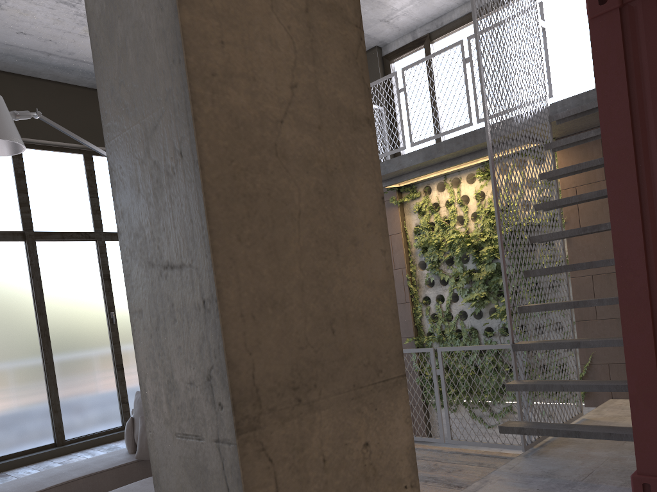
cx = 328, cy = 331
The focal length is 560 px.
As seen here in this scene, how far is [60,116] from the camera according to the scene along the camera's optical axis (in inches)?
308

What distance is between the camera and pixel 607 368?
6.29m

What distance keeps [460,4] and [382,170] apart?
92.3 inches

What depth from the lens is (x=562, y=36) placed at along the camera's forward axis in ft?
21.0

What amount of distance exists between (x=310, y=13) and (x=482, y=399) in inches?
263

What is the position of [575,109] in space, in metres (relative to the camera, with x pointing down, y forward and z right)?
(-2.07, 5.27, 2.31)

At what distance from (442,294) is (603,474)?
4.18m

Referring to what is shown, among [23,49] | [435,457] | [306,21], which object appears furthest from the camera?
[23,49]

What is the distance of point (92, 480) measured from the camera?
4484 millimetres

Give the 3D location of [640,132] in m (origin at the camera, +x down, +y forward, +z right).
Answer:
(-1.11, 3.13, 1.74)

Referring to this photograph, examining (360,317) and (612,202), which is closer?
(360,317)

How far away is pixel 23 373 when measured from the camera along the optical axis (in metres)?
7.47

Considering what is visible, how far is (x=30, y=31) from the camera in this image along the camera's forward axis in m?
6.49

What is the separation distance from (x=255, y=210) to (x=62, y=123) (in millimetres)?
8103

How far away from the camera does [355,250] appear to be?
4.20ft

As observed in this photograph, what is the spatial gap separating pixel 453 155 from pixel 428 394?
336 centimetres

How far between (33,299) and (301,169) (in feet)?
24.7

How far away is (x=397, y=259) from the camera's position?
8.15m

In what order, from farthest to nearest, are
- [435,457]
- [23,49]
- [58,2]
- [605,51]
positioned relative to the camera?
[23,49], [58,2], [435,457], [605,51]

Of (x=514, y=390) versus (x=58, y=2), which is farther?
(x=58, y=2)

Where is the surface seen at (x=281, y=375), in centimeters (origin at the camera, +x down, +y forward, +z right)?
(9, 110, -9)

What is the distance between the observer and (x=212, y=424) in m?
1.06
